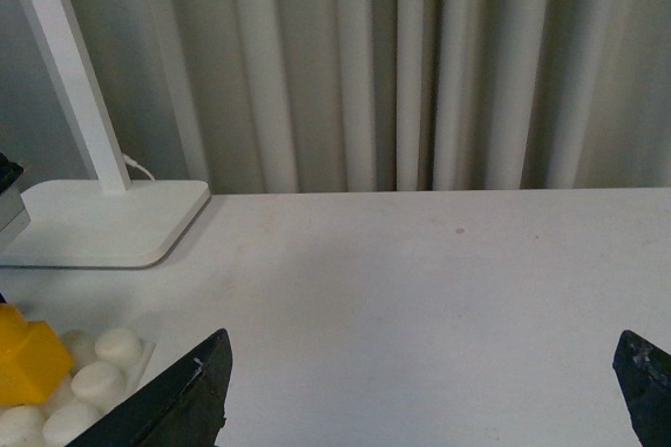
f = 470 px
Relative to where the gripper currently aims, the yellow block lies 7.6 inches left and 4.5 inches down.
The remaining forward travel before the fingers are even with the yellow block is 4.2 inches.
